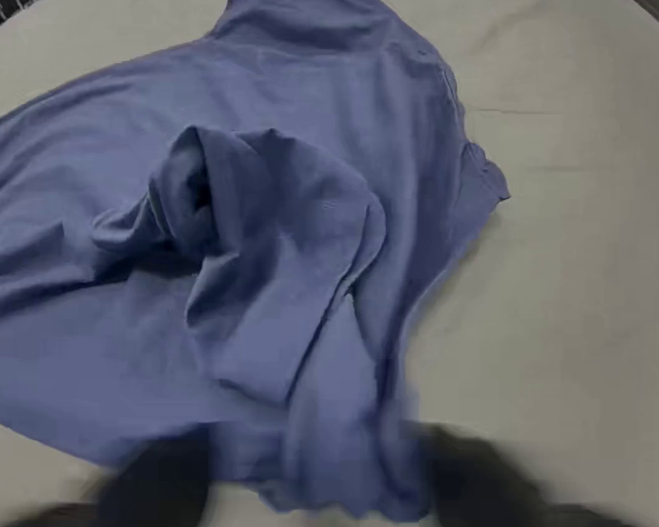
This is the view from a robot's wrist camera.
[INFO] 3D dist the spot at pixel (183, 379) to the spot at pixel (440, 159): 175mm.
[INFO] the spot at pixel (34, 253) depth value: 193mm.
[INFO] range to the spot at pixel (516, 70): 255mm.
